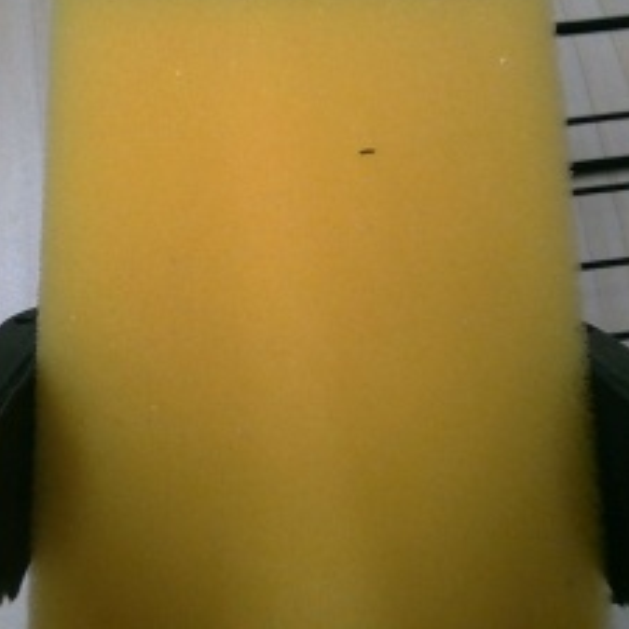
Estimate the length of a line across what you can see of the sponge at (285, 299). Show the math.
True size ≈ 6.6 cm
Endpoints: (43, 299), (574, 299)
Size in the image = 574 - 43 = 531 px
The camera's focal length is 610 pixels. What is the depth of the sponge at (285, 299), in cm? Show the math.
Distance from the camera = focal length · true size / size in the image = 610 · 6.6 / 531 = 7.6 cm
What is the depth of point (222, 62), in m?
0.077
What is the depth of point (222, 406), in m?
0.074
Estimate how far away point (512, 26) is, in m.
0.074
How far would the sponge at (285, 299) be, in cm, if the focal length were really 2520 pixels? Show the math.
Distance from the camera = focal length · true size / size in the image = 2520 · 6.6 / 531 = 31.3 cm
